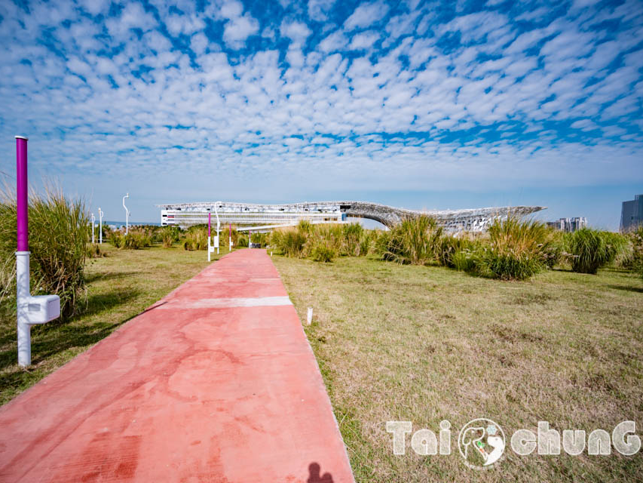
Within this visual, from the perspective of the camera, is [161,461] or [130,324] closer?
[161,461]

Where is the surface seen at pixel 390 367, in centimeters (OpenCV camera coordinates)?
(63, 118, 273)

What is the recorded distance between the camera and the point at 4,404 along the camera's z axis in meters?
1.98

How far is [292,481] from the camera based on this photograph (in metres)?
1.46

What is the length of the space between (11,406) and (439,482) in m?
2.84

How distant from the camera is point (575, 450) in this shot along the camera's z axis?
185 cm

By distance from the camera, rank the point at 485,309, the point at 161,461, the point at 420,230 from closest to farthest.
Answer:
1. the point at 161,461
2. the point at 485,309
3. the point at 420,230

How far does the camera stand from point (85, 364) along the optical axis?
2587mm

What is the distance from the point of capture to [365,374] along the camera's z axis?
102 inches

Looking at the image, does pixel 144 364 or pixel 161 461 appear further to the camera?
pixel 144 364

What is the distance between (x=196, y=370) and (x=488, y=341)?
126 inches

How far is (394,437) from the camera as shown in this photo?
1839 mm

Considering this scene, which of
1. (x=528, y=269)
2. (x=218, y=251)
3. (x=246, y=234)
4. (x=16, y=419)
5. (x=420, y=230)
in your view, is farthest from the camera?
(x=246, y=234)

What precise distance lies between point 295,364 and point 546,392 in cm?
206

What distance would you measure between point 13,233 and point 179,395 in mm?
3148

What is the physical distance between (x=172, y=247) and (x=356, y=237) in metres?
12.1

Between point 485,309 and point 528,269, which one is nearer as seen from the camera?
point 485,309

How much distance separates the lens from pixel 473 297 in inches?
229

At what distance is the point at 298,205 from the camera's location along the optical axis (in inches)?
3015

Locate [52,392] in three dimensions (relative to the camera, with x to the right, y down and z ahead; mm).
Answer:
(-2084, 1165, 2131)

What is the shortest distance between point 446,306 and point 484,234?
5773 millimetres

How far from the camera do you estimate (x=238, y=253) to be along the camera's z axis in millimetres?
15011

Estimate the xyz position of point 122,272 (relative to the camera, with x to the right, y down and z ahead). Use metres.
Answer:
(-5.46, 0.87, 7.65)
